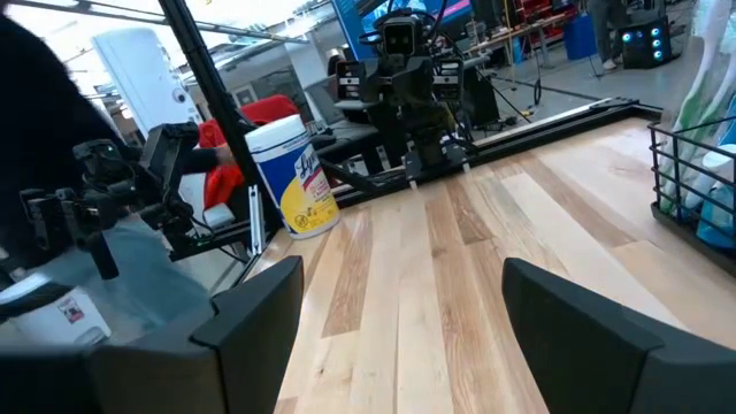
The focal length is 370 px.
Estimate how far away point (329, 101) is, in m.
2.87
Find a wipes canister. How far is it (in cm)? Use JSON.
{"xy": [280, 145], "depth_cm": 63.6}
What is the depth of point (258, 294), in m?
0.08
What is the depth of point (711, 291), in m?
0.29
